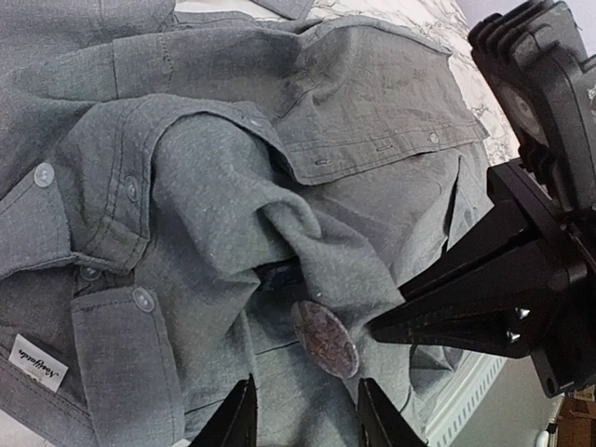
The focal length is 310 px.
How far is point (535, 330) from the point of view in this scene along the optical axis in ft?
0.34

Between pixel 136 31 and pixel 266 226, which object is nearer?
pixel 266 226

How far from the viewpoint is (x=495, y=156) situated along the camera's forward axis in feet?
1.39

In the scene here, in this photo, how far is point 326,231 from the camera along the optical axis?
130 mm

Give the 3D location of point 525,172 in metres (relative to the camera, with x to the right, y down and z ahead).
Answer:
(0.102, -0.026, 0.119)

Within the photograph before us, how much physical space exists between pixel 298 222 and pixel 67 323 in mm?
130

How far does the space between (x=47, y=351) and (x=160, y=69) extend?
0.17 meters

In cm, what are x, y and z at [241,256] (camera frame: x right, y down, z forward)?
(-2.3, 1.0, 11.2)

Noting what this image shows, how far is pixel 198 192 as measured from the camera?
0.10 metres

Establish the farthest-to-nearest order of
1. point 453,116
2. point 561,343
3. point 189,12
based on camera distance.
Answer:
1. point 453,116
2. point 189,12
3. point 561,343

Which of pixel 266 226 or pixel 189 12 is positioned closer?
pixel 266 226

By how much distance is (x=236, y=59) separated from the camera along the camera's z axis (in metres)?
0.18

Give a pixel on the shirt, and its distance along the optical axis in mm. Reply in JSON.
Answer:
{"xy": [215, 206], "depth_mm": 101}

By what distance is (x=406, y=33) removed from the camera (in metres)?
0.29

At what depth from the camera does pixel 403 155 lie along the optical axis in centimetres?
27.8

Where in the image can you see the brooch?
(325,338)

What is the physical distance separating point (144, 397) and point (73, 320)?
0.166ft

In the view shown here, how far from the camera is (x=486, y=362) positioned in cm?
32.7

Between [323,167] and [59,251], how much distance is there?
0.550 feet
